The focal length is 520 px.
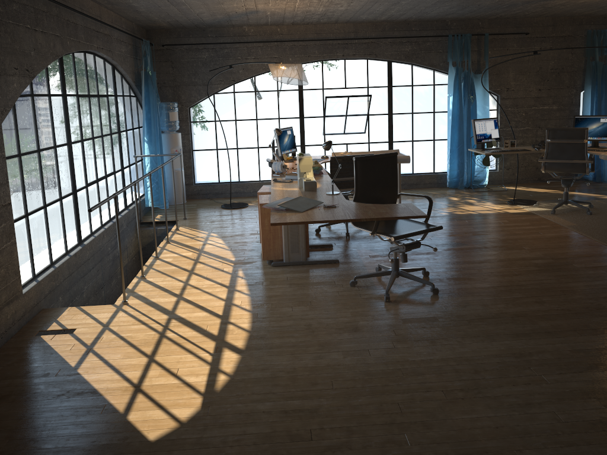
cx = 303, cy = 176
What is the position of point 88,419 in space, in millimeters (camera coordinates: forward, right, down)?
(2494, -1027, 1159)

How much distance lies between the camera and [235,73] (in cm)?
770

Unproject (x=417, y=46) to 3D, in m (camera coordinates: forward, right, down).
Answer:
(7.79, 1.70, -1.94)

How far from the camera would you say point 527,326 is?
3.29 meters

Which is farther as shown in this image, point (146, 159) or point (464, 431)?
point (146, 159)

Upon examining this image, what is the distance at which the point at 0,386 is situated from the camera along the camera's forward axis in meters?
2.82

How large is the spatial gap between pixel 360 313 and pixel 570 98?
6.18 m

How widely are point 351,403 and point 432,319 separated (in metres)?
1.11

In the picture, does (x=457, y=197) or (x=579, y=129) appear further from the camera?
(x=457, y=197)

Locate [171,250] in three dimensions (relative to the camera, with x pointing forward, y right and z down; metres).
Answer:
(5.27, -1.33, 0.74)

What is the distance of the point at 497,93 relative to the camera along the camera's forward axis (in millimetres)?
7964

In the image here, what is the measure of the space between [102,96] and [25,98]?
25.2 m

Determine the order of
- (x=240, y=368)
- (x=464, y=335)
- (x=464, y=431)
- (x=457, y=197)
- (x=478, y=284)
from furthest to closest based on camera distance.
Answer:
(x=457, y=197) → (x=478, y=284) → (x=464, y=335) → (x=240, y=368) → (x=464, y=431)

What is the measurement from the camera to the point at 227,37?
25.0 feet

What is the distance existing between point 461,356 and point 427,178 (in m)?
5.34

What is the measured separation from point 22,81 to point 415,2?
427 cm

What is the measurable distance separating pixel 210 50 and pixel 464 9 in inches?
140

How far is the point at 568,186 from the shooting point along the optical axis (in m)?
6.27

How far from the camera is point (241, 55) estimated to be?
7.66 meters

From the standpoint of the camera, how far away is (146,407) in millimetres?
2572

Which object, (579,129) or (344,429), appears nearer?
(344,429)

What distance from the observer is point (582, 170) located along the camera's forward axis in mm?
5977

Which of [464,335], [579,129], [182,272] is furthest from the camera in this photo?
[579,129]
